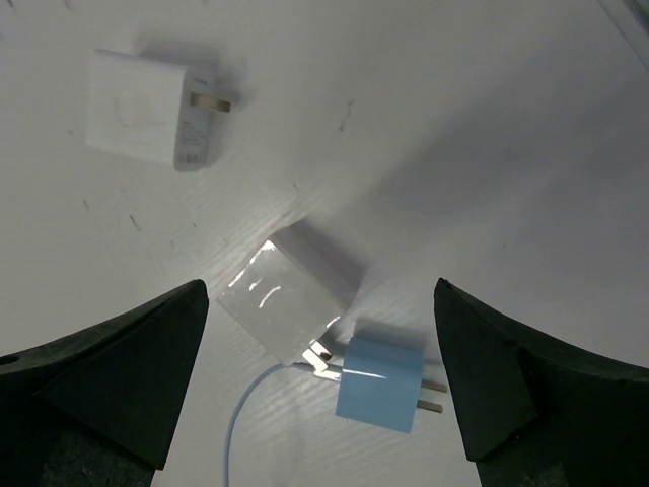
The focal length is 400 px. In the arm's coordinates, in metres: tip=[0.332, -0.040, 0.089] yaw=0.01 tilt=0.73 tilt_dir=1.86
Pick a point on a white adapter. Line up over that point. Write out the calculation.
White adapter: at (147, 103)
Going straight down, the gripper lands at: (358, 250)
Offset right in the picture: about -0.104 m
Offset up in the picture: about 0.079 m
Picture right, in the arm's axes = (cos(yaw), sin(yaw)) = (cos(0.01), sin(0.01)) = (1.000, 0.010)
Picture up, in the arm's axes = (-sin(yaw), cos(yaw)) = (-0.010, 1.000)
Move = offset right * picture right + offset up * picture up = -0.104 * (1.000, 0.010) + 0.079 * (-0.010, 1.000) = (-0.105, 0.078) m
Target = tip + move = (0.332, -0.040) + (-0.105, 0.078) = (0.227, 0.038) m
Distance to move = sqrt((-0.105)^2 + 0.078^2) = 0.131 m
Already lined up (within 0.02 m)? 0.131 >= 0.02, so no
